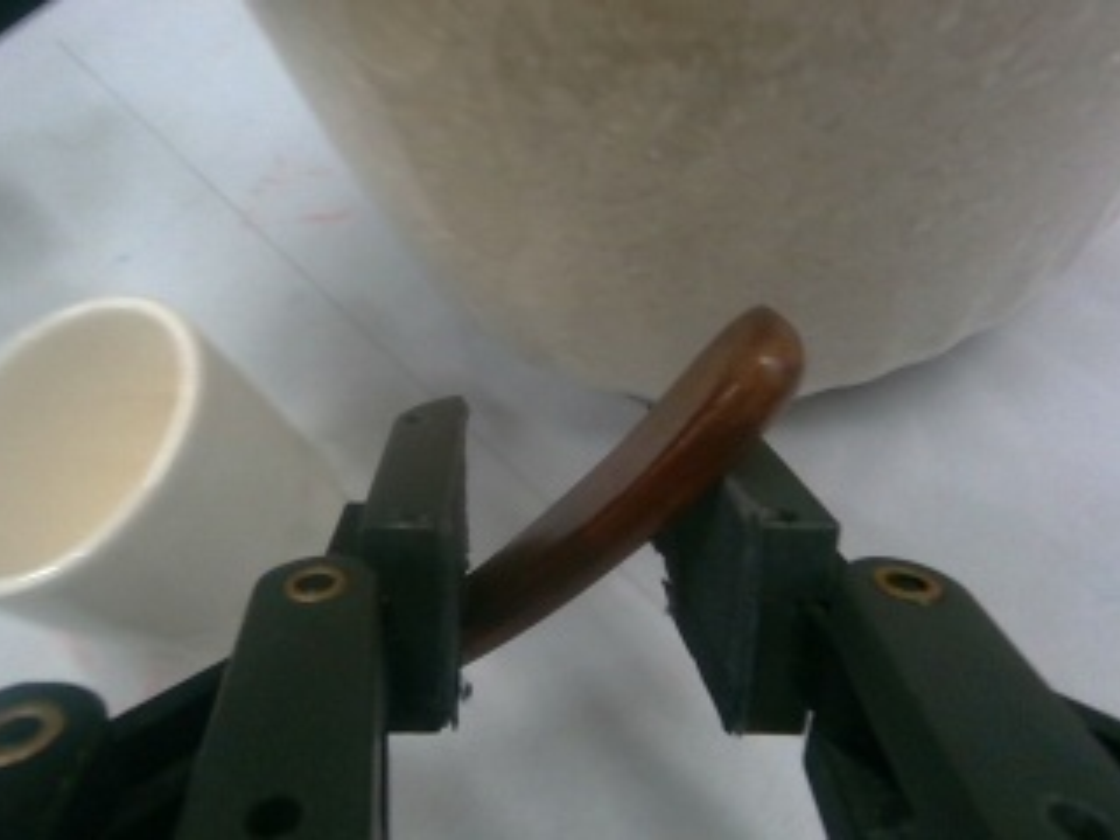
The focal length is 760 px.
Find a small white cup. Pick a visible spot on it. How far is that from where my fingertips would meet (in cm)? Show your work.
Where the fingertips would meet: at (556, 463), depth: about 11.2 cm
Small white cup: at (47, 516), depth: about 16.4 cm
Ahead = object depth - fingertip depth = 16.4 - 11.2 = 5.2 cm
Right of the fingertips: about -10.6 cm
Down from the fingertips: about 1.5 cm
Total distance = sqrt(ahead^2 + right^2 + down^2) = sqrt(5.2^2 + (-10.6)^2 + 1.5^2) = 11.9 cm
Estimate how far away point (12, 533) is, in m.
0.153
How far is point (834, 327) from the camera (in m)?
0.129
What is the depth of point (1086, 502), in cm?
14.4
